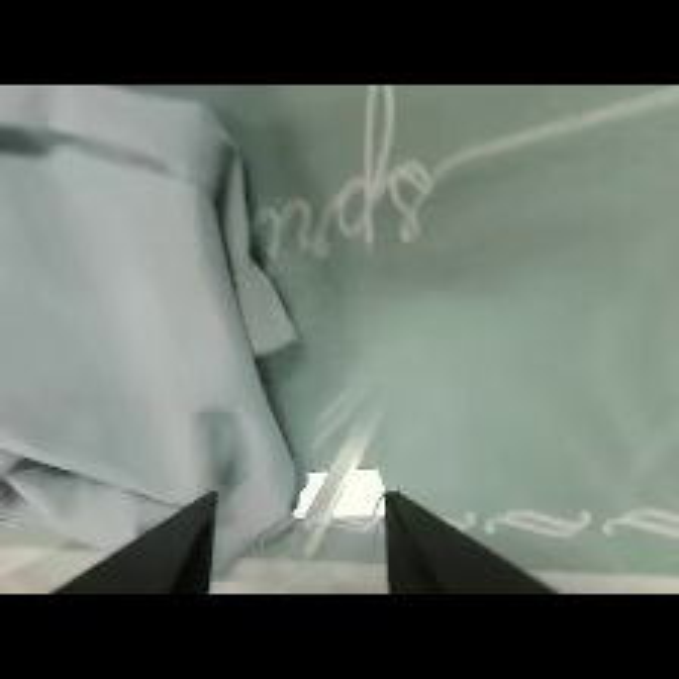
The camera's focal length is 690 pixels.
Q: Tell me how far into the scene the spot at (486,253) sits, measured from the camera.
A: approx. 19.0 cm
Q: How far is the spot at (450,310) away from the spot at (486,253)?
A: approx. 2.1 cm
Q: I want to know how far the spot at (383,159) is from the camera.
A: approx. 19.1 cm
